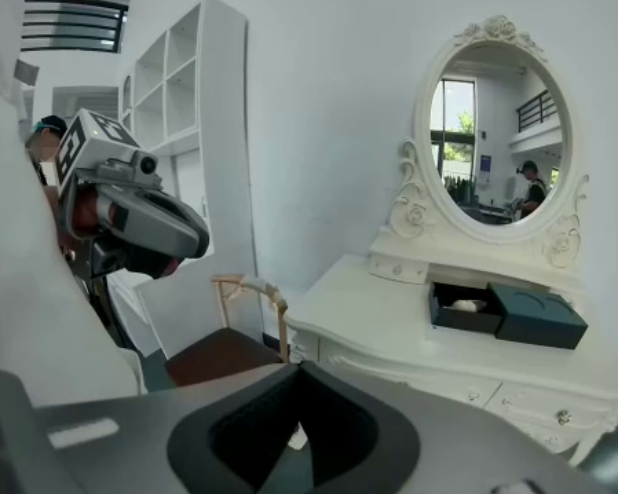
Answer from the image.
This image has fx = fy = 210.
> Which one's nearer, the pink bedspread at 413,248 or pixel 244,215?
not visible
> Is pixel 157,142 or the box at 463,319 the nearer one?
the box at 463,319
